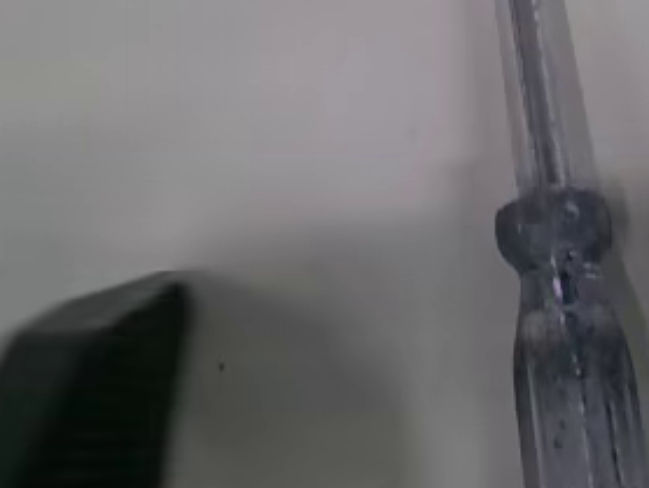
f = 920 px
The surface at (603, 255) appears at a camera distance of 9.7 cm.
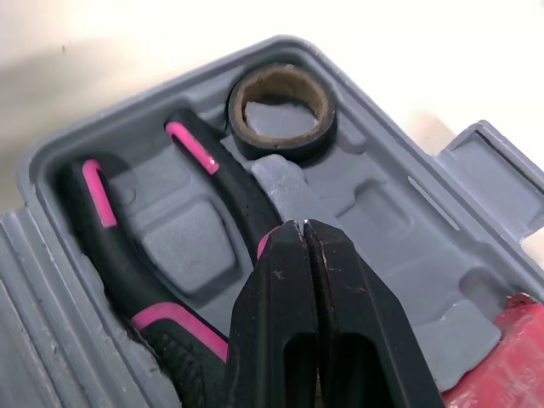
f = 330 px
The pliers located at (127, 246) appears at a camera distance of 10.1 cm.
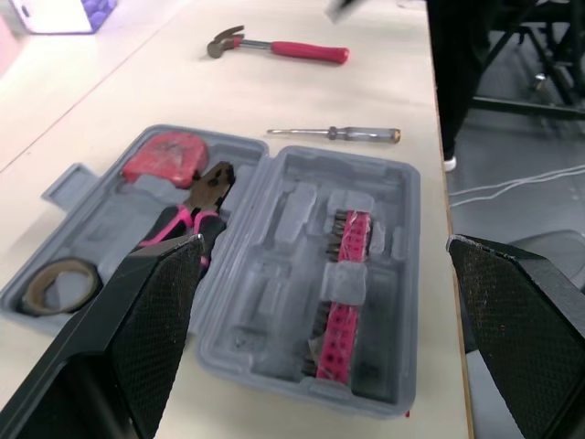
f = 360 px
The surface at (112, 31) appears at a camera distance of 52.0 cm.
